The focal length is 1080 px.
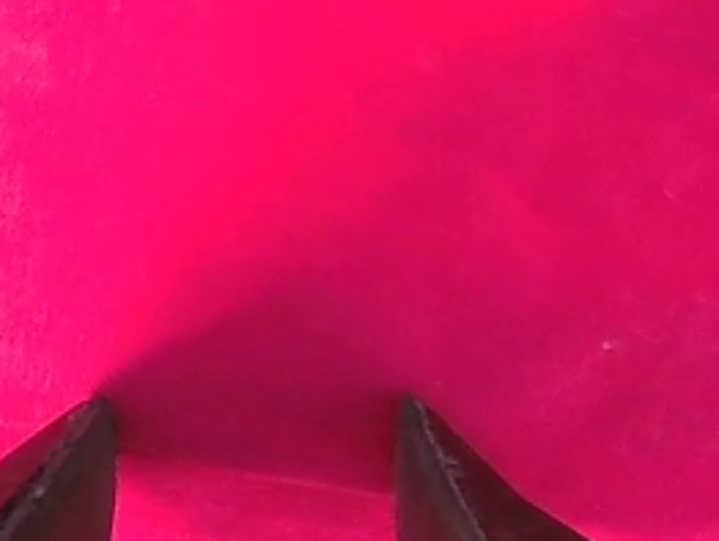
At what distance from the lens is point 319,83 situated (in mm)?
131

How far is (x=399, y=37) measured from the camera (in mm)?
130

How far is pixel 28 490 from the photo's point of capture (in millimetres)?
107

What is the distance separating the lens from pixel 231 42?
5.08 inches

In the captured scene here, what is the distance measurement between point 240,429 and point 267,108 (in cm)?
4.5

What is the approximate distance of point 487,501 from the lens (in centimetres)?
10.7

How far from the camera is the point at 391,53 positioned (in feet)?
0.427

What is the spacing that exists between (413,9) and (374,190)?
0.022 meters

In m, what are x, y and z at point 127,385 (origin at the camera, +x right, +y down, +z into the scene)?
(-0.032, 0.016, 0.147)

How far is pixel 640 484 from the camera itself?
151 mm

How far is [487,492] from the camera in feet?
0.358

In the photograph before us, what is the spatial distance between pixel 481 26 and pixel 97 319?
0.062m

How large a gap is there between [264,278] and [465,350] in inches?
1.10

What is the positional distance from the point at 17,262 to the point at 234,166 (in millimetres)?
32

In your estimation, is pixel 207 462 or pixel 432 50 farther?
pixel 207 462

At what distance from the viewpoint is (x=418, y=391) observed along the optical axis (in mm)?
146

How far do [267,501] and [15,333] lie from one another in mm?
43

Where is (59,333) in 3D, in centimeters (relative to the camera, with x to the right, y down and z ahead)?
(-4.1, 0.9, 14.4)

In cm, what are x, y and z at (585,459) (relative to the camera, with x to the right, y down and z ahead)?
(3.1, 2.6, 15.0)
